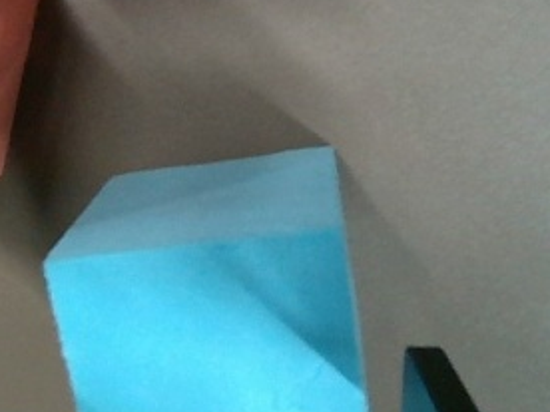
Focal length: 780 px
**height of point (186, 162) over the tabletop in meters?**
0.000 m

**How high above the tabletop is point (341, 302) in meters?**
0.060 m

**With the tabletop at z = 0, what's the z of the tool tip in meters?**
0.055 m

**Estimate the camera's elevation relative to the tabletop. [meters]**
0.201 m

